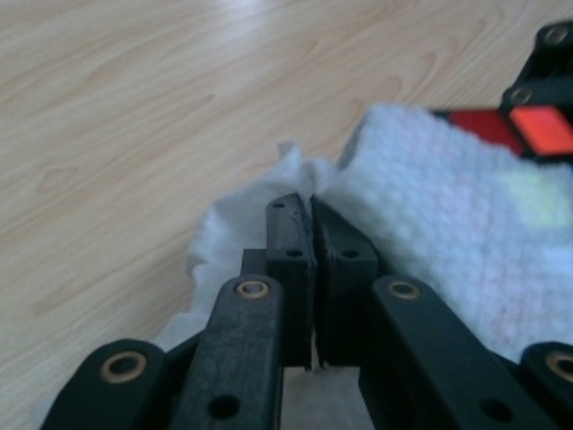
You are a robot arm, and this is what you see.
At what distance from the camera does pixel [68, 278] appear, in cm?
Roughly 16.4 cm.
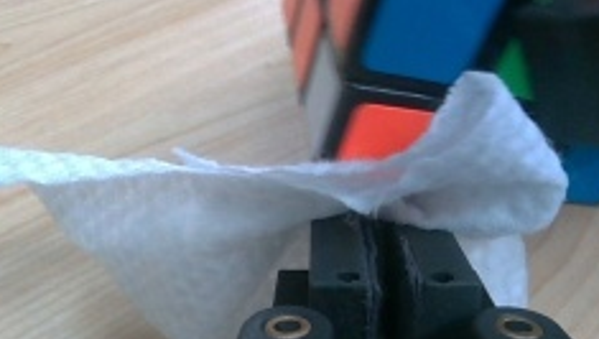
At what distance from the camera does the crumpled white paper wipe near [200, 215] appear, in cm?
Roughly 9.9 cm.
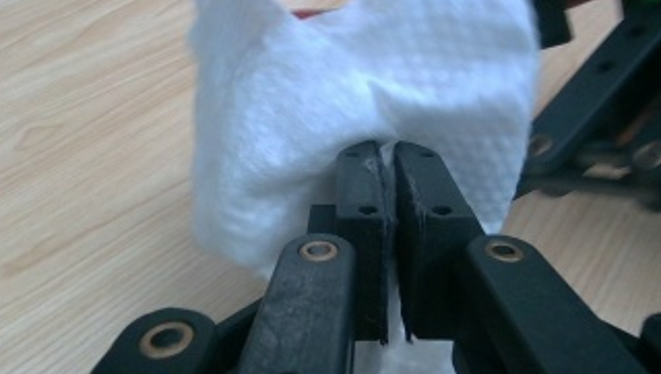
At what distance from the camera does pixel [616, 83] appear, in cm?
Roughly 9.3 cm.
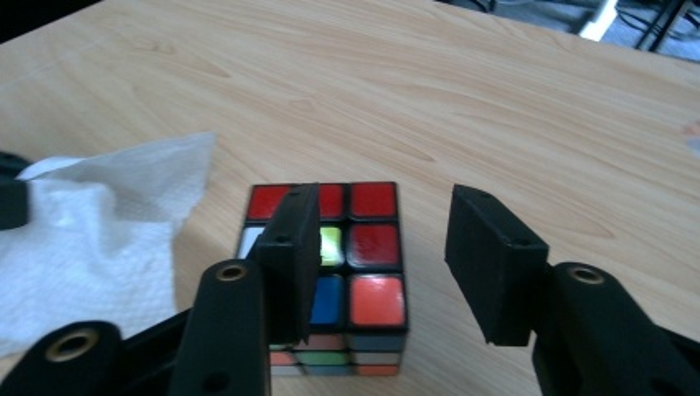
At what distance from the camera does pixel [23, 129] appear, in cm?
Roughly 25.8 cm.
